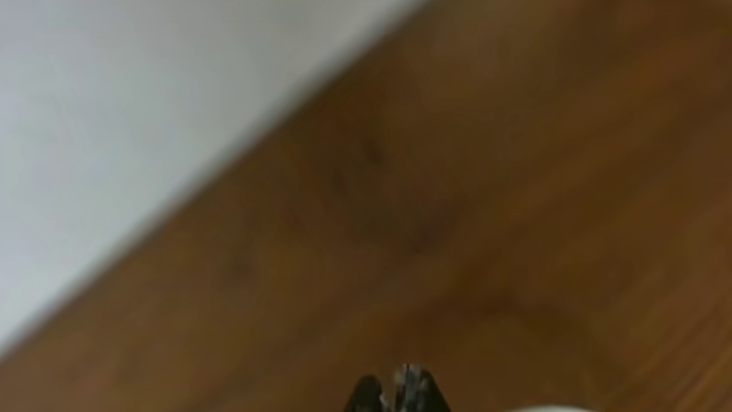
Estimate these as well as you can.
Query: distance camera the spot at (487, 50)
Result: 12.7 inches
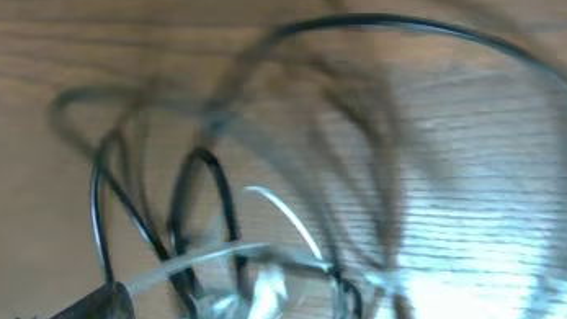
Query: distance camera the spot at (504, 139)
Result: 8.1 inches
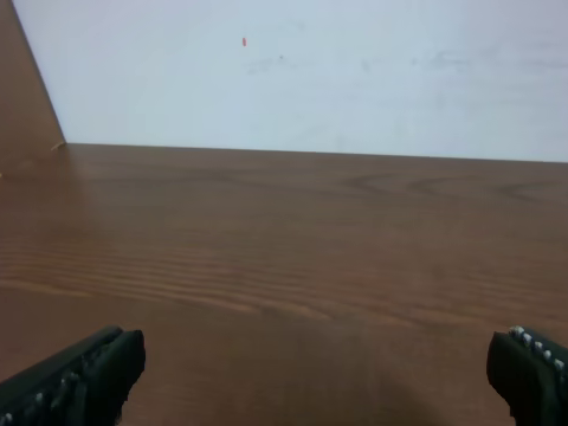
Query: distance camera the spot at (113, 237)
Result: 17.8 inches
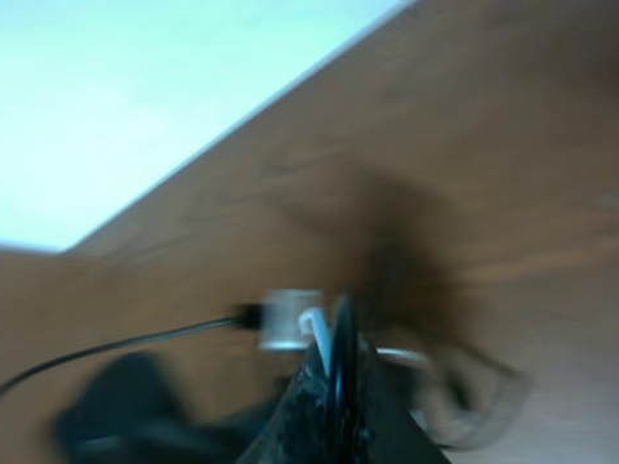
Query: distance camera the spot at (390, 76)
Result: 19.5 inches
